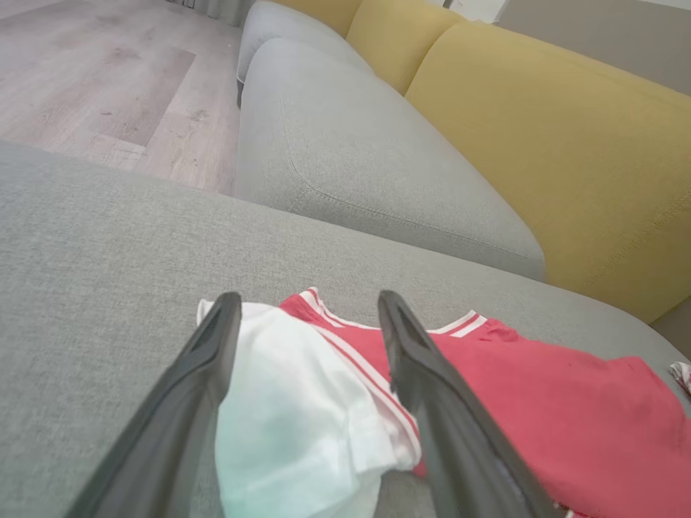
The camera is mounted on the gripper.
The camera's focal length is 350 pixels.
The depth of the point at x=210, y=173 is 103 centimeters.
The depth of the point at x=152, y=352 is 16 centimeters.
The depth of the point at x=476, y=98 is 110 centimeters.
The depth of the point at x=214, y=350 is 8 centimeters.
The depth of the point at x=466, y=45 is 122 centimeters.
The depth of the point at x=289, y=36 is 133 centimeters.
